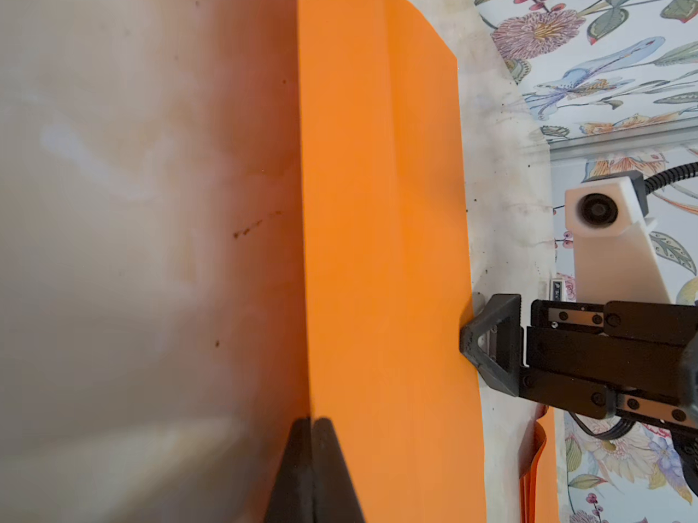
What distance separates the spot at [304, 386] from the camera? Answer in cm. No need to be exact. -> About 11 cm from the camera.
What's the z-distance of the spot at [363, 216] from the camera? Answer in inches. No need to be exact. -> Roughly 5 in.
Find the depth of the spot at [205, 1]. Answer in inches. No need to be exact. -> Its depth is about 3 in.
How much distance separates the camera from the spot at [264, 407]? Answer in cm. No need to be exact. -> It's 10 cm away.
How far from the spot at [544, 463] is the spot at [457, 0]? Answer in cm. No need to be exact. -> Estimated: 44 cm.
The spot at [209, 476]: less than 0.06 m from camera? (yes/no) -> no
